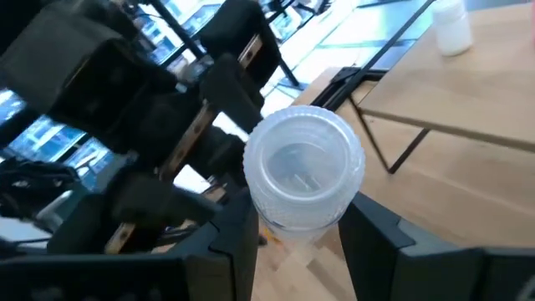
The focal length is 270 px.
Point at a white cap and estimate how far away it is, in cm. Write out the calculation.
Location: (303, 155)
Opposite edges: (282, 109), (327, 225)
Apparent span = √((327 − 282)² + (225 − 109)²) = 124 px
Real span ≈ 3.6 cm
Distance from the camera = focal length × real span ÷ apparent span = 270 × 3.6 ÷ 124 = 7.8 cm
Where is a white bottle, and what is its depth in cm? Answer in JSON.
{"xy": [450, 17], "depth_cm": 28.9}
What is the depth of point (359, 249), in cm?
7.9
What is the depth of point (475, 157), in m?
0.382
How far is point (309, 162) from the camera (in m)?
0.076
